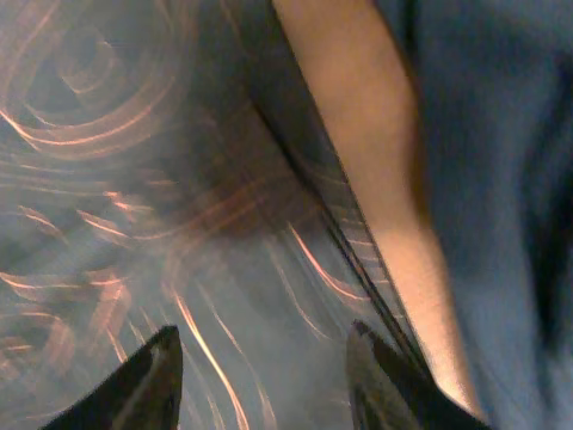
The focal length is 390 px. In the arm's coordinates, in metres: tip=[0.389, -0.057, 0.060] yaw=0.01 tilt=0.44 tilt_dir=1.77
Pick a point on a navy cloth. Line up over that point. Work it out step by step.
Navy cloth: pixel (529, 67)
Where the gripper would land: (277, 295)
Error right in the picture ≈ 0.089 m
Error up in the picture ≈ 0.085 m
Picture right, in the arm's axes = (cos(yaw), sin(yaw)) = (cos(0.01), sin(0.01)) = (1.000, 0.010)
Picture up, in the arm's axes = (-sin(yaw), cos(yaw)) = (-0.010, 1.000)
Move = error right × picture right + error up × picture up = 0.089 × (1.000, 0.010) + 0.085 × (-0.010, 1.000) = (0.088, 0.086) m
Goal = tip + move = (0.389, -0.057) + (0.088, 0.086) = (0.477, 0.029) m
Distance to move = √(0.088² + 0.086²) = 0.123 m
Lined up before moving (within 0.02 m)? 0.123 ≥ 0.02, so no
